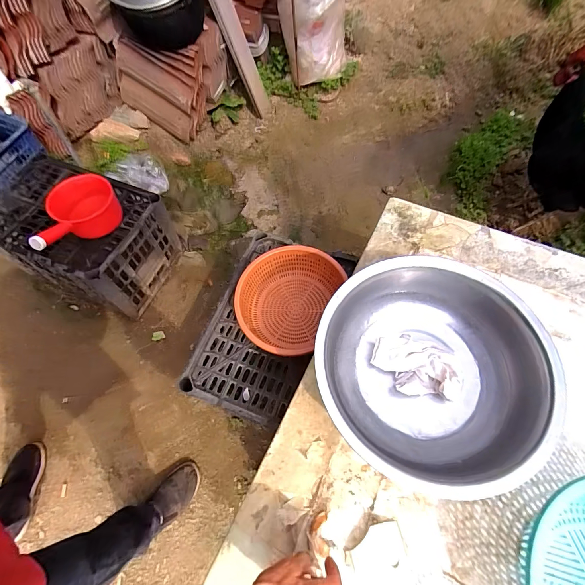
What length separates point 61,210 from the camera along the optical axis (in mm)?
953

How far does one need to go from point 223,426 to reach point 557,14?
2656 mm

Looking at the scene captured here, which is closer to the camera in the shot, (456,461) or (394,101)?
(456,461)

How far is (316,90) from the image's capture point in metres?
1.56

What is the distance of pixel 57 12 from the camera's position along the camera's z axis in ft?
4.21

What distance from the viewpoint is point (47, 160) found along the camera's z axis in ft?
3.57

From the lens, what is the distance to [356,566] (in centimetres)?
44.3

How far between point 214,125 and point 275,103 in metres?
0.35

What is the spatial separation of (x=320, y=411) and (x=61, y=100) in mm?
1663

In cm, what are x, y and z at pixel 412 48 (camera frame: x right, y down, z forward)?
(61.5, -125.2, 163.8)

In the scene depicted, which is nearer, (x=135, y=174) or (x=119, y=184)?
(x=119, y=184)

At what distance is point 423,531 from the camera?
0.46 meters

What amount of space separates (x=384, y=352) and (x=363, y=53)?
1748 mm

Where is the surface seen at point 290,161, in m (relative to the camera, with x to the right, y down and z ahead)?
(-0.011, -0.629, 1.532)

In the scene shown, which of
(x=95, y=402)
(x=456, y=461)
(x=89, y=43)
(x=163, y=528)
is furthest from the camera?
(x=89, y=43)

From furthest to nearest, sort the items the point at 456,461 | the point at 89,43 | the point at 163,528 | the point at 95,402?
1. the point at 89,43
2. the point at 95,402
3. the point at 163,528
4. the point at 456,461

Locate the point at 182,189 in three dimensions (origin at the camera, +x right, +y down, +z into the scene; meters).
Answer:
(-0.529, -0.497, 1.531)

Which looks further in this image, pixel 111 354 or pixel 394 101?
pixel 394 101

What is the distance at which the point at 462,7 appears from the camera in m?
1.73

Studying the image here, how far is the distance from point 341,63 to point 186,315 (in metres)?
1.37

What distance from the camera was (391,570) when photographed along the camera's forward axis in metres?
0.44

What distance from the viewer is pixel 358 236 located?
1305 mm

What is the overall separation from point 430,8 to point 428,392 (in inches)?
82.29
